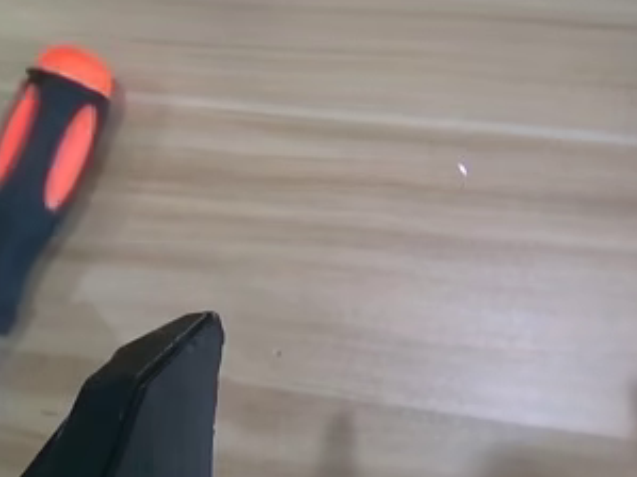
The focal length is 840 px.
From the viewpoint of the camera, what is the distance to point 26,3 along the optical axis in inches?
11.25

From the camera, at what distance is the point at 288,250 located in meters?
0.241

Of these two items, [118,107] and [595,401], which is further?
[118,107]

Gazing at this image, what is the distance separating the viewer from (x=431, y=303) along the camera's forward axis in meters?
0.228

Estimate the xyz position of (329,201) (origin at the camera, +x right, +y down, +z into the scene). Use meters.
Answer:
(0.004, -0.010, 0.243)

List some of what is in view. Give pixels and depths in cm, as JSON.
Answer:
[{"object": "screwdriver", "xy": [24, 211], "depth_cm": 24.1}]

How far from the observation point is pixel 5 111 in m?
0.274

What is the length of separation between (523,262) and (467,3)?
0.275ft

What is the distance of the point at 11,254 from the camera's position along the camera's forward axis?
242mm

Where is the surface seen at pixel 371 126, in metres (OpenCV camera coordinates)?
(0.016, -0.033, 0.248)

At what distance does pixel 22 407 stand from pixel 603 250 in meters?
0.168

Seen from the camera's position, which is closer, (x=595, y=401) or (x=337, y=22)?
(x=595, y=401)

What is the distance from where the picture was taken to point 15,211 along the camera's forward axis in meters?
0.241

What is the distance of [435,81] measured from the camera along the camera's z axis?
0.817 feet

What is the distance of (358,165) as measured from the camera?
24.5cm

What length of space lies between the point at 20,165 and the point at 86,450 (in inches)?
6.61

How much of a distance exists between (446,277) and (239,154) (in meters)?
0.072
